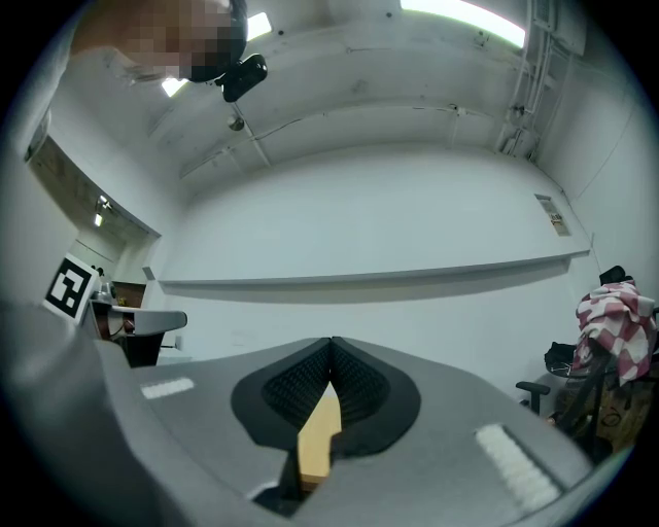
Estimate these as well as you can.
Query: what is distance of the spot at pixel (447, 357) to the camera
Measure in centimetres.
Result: Roughly 73 centimetres.
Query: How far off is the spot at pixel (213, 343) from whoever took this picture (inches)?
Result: Roughly 42 inches.
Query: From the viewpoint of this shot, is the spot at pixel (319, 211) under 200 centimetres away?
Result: Yes.
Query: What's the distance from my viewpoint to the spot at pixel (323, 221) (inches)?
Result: Roughly 45 inches.
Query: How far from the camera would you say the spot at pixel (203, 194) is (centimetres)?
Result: Roughly 204 centimetres.
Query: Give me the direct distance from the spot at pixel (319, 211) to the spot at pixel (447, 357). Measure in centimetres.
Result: Roughly 136 centimetres.
